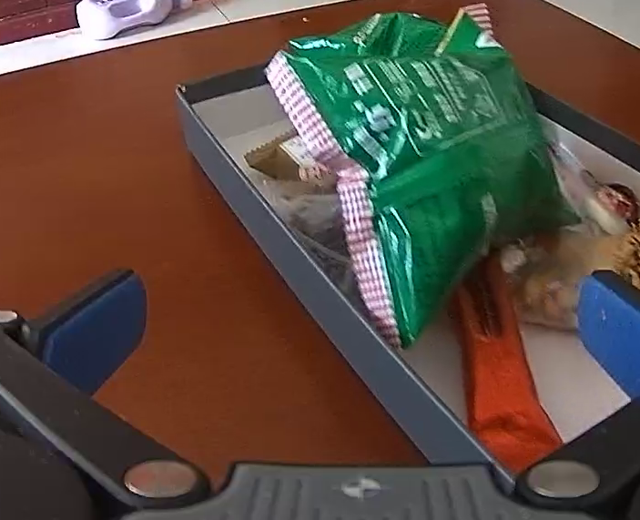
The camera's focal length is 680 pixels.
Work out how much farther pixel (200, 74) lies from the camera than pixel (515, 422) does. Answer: Roughly 30 cm
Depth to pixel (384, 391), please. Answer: Roughly 26 cm
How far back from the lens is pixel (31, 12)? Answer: Roughly 178 cm
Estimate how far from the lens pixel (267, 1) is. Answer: Roughly 191 cm
